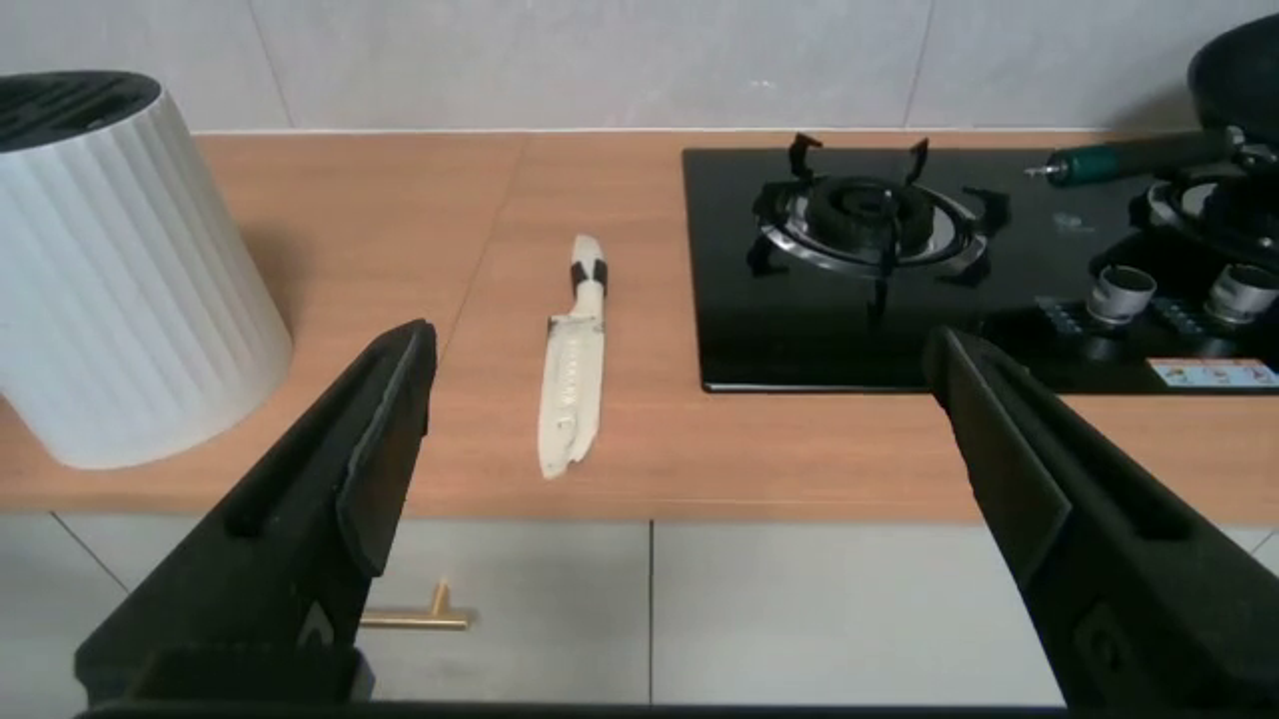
Q: How wide is the knife where the fingers would close on it? Measure in centimetres. Use a full sentence.
A: The real-world width of the knife is close to 3.9 centimetres.
Q: Which one is more in the foreground, the burner or the knife? Use a full sentence.
A: Between the burner and the knife, the one more in the foreground is the knife.
